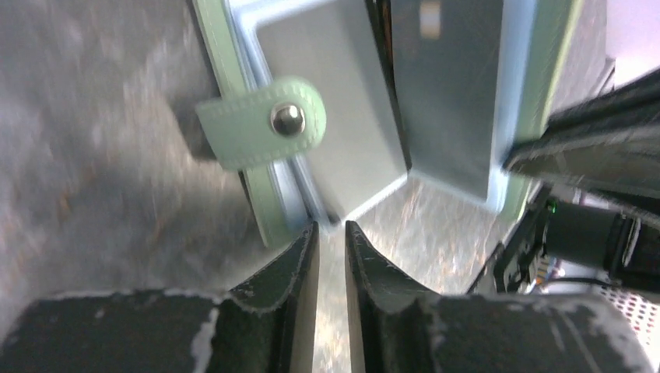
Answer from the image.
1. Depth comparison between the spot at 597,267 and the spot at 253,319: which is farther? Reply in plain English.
Of the spot at 597,267 and the spot at 253,319, the more distant from the viewpoint is the spot at 597,267.
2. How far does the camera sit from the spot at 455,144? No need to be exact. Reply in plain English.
By my estimate, the spot at 455,144 is 14 centimetres from the camera.
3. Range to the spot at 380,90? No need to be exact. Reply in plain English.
Relative to the camera, the spot at 380,90 sits at a depth of 15 centimetres.
